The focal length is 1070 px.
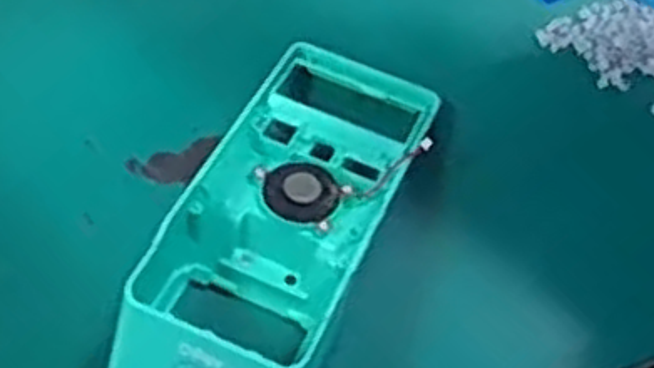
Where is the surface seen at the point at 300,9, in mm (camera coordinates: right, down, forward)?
(-14, -91, 552)

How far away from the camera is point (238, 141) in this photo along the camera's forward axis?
500mm

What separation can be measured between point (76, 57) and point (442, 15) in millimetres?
189

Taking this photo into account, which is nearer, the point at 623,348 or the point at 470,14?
the point at 623,348

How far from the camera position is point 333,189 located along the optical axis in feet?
1.606

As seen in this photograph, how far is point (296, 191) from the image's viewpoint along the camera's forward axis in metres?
0.486

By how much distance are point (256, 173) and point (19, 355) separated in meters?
0.139

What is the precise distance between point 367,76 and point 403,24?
0.042 metres

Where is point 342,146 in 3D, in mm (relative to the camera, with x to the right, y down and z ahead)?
(7, -18, 499)

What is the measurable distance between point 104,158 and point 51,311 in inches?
3.09

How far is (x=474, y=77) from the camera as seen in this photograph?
0.540 meters

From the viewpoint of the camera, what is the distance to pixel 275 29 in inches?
21.74

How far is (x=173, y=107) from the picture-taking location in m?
0.543

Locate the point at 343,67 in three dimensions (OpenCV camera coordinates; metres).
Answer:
(0.008, -0.058, 0.530)

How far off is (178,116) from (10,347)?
0.446 feet

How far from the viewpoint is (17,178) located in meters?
0.527

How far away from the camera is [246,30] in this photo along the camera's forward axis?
552 mm

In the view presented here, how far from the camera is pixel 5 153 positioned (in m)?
0.529

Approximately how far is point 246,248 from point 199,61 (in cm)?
11.4

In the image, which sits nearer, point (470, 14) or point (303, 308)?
point (303, 308)
